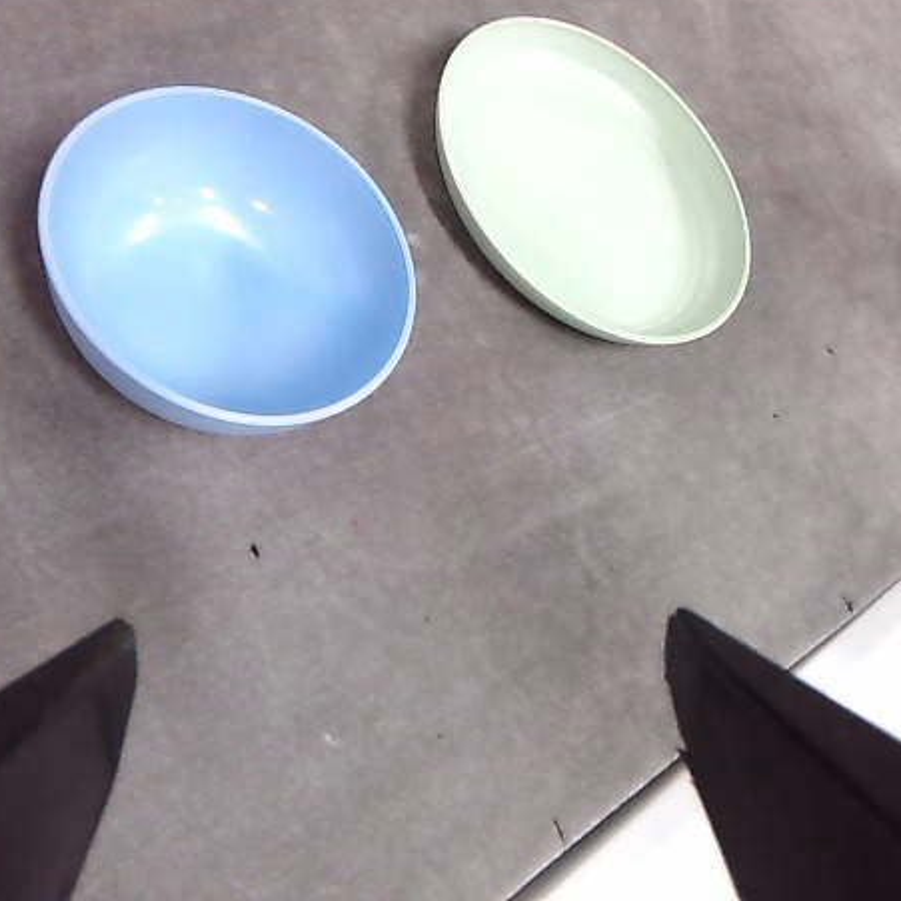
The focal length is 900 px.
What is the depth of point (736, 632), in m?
0.43
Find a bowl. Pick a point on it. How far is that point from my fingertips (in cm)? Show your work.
Where the fingertips would meet: at (411, 640), depth ≈ 12.3 cm
Bowl: at (224, 256), depth ≈ 37.4 cm
Ahead = object depth − fingertip depth = 37.4 − 12.3 = 25.1 cm
Right of the fingertips ≈ -7.5 cm
Down from the fingertips ≈ -9.8 cm
Straight-line distance = √(ahead² + right² + down²) = √(25.1² + (-7.5)² + (-9.8)²) = 28.0 cm
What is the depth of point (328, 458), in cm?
37.1
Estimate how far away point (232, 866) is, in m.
0.29
